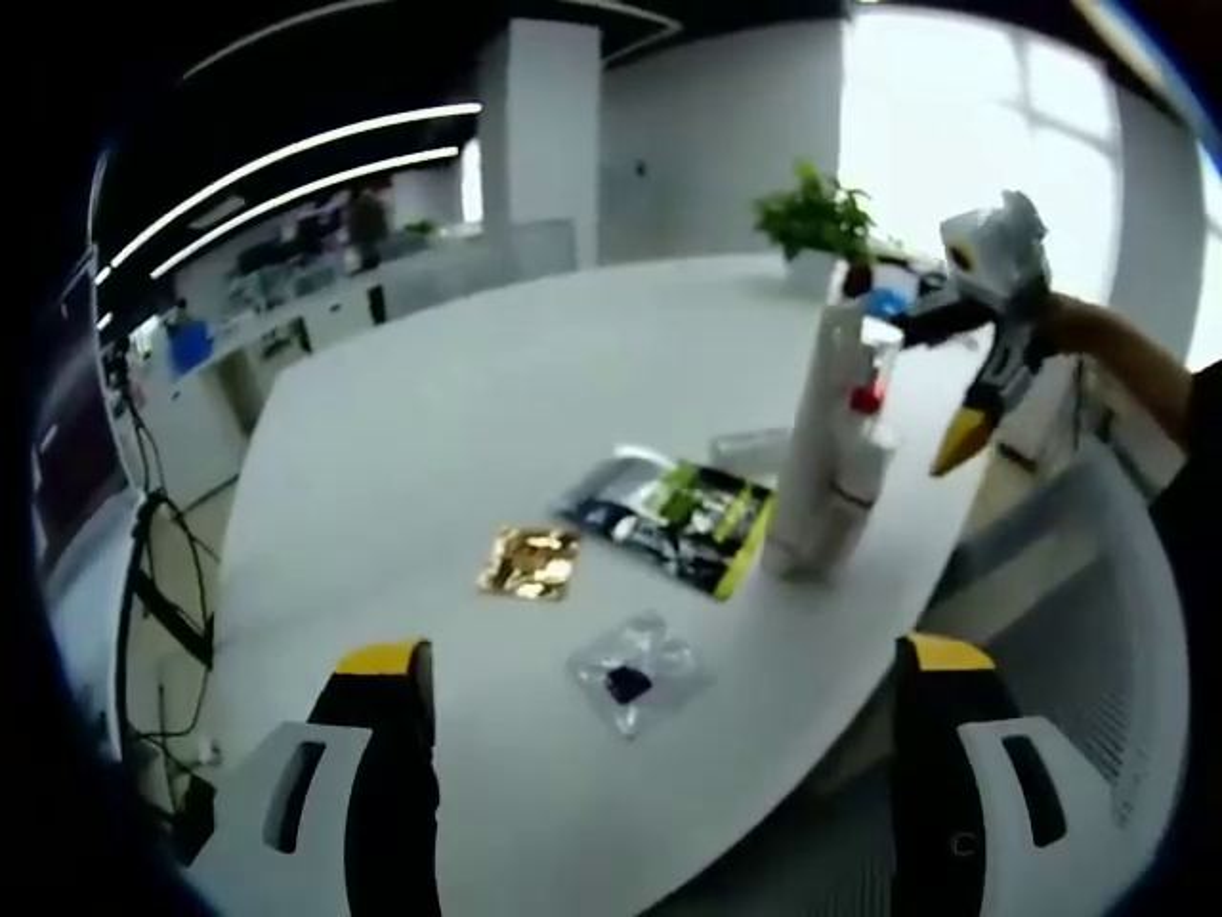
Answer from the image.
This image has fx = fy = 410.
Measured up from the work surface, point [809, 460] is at 10.2 cm.
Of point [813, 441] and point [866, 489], point [813, 441] is higher.
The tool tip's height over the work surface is 10.9 cm.
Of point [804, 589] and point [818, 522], point [804, 589] is lower.
